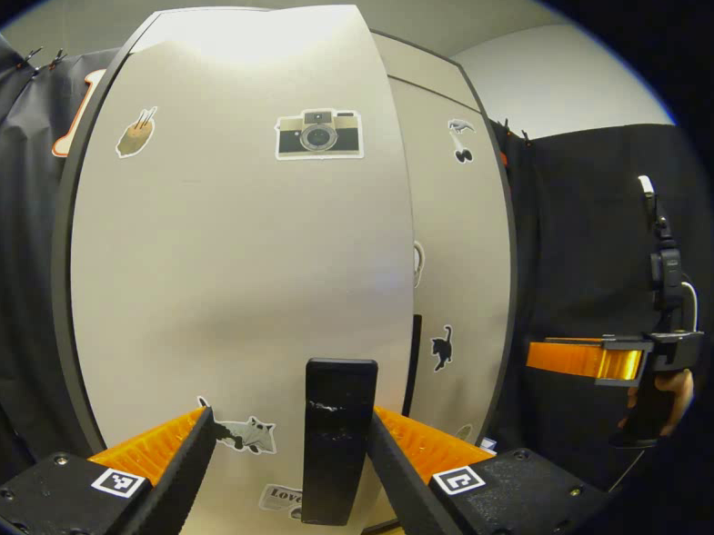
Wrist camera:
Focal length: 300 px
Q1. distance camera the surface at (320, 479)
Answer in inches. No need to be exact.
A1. About 5 inches from the camera.

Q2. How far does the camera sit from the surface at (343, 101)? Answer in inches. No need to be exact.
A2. Its depth is about 6 inches.

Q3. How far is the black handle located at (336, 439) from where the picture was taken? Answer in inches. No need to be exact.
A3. Close to 5 inches.

